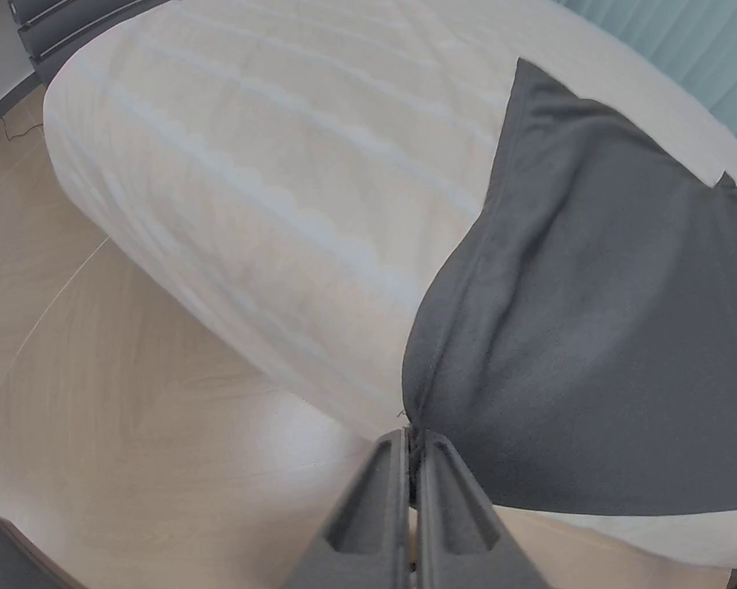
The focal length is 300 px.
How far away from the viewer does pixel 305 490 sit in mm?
471

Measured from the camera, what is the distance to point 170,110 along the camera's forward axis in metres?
0.197

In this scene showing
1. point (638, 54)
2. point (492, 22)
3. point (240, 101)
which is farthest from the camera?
point (638, 54)

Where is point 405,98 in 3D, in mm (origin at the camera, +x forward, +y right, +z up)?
(230, 28, 171)

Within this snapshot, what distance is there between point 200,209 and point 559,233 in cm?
24.2

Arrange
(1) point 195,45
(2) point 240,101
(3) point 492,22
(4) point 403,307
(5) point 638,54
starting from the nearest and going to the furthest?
(4) point 403,307 → (2) point 240,101 → (1) point 195,45 → (3) point 492,22 → (5) point 638,54

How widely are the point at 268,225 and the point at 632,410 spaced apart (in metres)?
0.255

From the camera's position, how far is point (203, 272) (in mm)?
211

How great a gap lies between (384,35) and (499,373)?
0.381 meters

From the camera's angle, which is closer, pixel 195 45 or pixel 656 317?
pixel 656 317

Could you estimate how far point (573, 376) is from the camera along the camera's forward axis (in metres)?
0.146

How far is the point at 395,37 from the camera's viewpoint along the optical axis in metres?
0.287

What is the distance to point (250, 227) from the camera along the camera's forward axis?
0.172 meters

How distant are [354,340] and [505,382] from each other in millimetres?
84

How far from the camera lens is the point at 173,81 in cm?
21.3

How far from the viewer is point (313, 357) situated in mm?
205

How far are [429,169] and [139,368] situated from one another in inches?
25.31

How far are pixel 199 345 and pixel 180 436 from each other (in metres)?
0.175

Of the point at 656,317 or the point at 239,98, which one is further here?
the point at 239,98

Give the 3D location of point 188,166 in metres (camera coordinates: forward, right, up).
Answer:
(0.184, -0.126, 0.086)

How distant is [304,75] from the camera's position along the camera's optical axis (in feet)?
0.753

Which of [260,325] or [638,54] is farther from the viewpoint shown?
[638,54]

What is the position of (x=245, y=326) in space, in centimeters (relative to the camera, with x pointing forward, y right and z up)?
(23.4, -9.8, -2.5)
